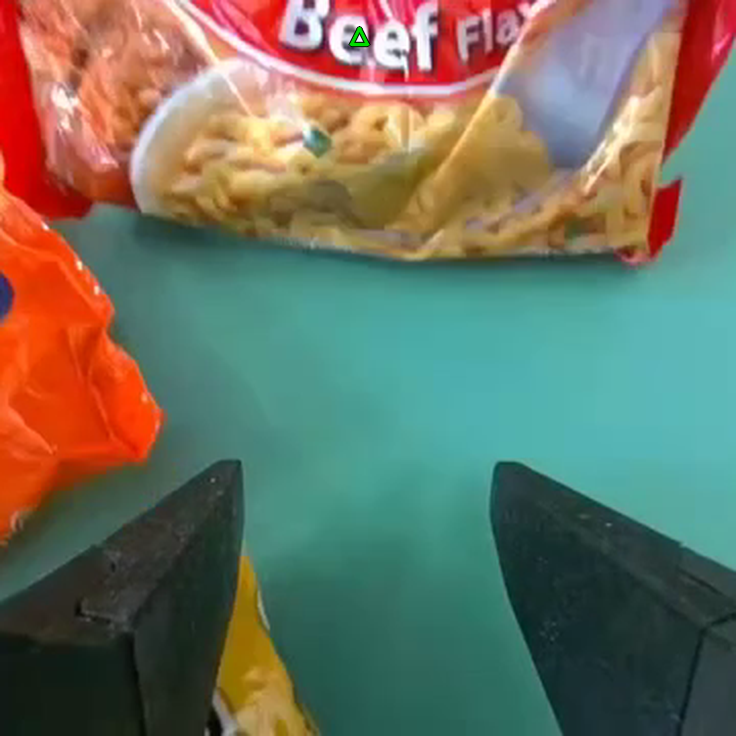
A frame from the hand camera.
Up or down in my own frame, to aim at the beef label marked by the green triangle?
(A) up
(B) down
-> A
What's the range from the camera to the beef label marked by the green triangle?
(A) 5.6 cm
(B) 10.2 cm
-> B
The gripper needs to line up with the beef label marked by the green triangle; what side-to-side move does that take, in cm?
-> Left: 0.2 cm.
